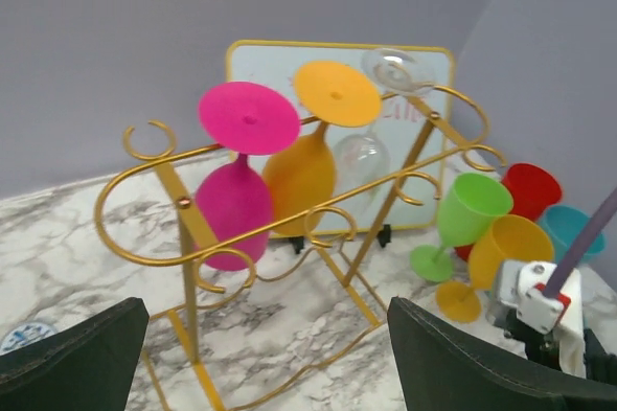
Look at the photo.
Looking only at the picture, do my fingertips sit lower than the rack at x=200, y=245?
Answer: yes
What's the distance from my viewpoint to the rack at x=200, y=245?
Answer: 24.4 cm
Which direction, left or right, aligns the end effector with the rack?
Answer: left
